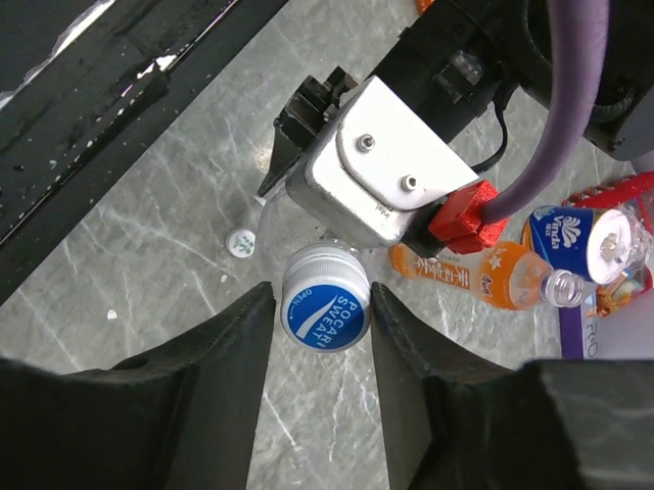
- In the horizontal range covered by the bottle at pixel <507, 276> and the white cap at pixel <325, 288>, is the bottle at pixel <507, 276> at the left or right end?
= right
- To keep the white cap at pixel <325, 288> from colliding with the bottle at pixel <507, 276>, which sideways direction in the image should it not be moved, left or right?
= right
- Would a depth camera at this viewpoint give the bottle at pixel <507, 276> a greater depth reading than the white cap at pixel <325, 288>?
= yes
